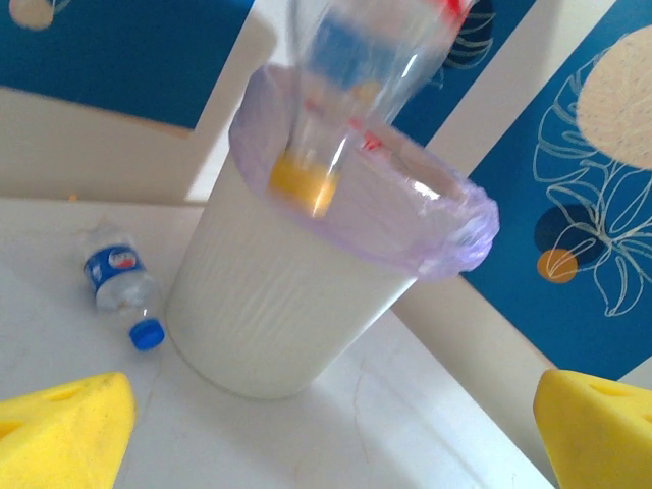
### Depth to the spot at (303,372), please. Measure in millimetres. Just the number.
440

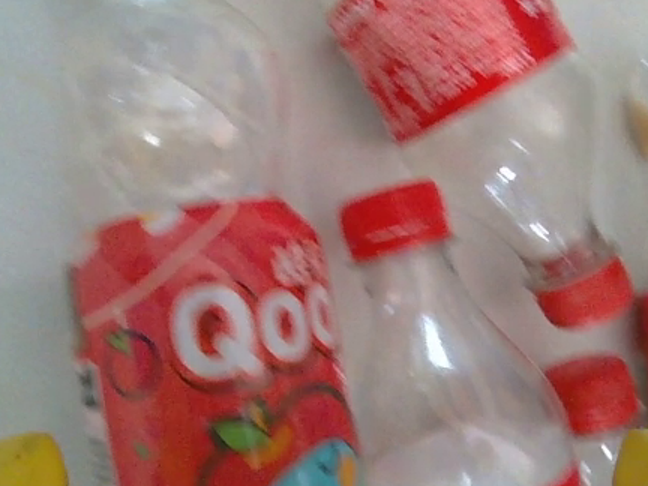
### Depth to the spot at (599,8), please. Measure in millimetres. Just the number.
264

